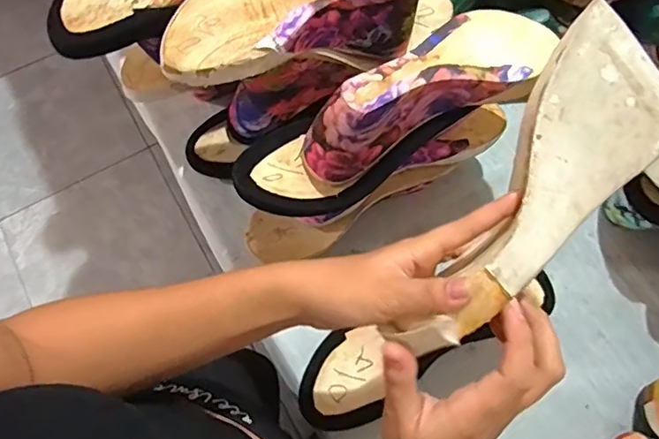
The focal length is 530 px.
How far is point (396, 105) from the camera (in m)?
0.386
